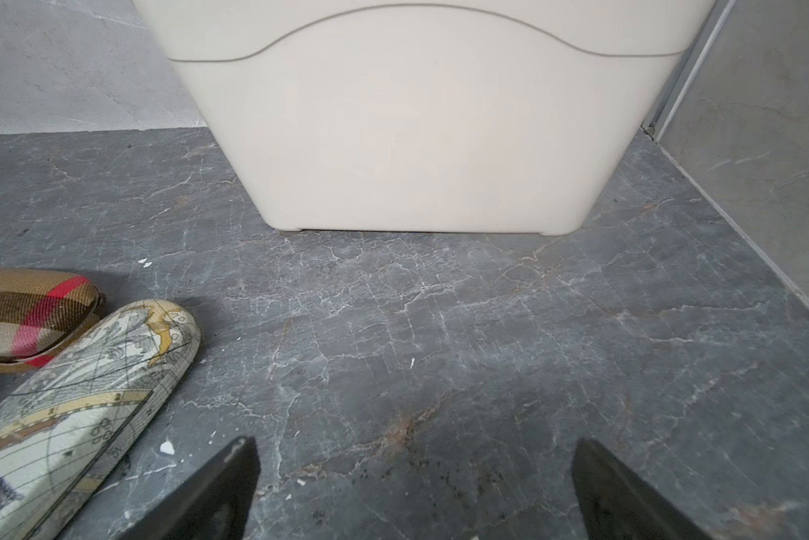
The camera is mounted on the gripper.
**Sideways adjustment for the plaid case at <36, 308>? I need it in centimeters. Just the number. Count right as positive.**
-21.7

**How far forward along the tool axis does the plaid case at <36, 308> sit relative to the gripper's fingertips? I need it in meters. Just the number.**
0.089

